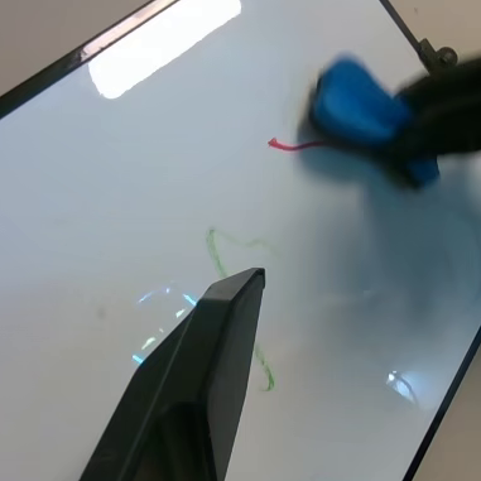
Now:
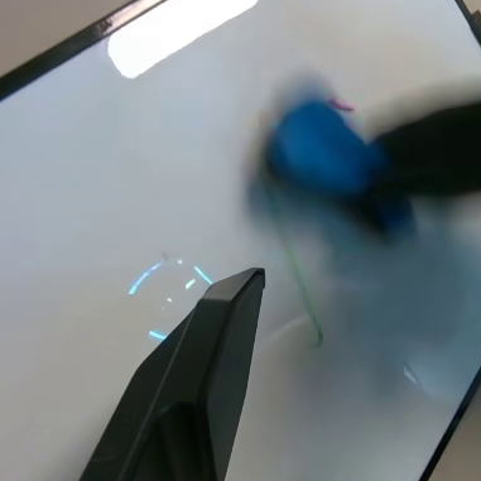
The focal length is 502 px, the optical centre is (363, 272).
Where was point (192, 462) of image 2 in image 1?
on the gripper
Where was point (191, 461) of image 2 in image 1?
on the gripper
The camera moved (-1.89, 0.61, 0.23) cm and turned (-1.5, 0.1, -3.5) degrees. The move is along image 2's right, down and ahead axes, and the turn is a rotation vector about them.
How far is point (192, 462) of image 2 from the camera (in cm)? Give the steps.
Match in image 1: it moves with the camera, so can't triangulate
Depth ≈ 8.4 cm
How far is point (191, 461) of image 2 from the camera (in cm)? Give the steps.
Match in image 1: it moves with the camera, so can't triangulate
Depth ≈ 8.4 cm
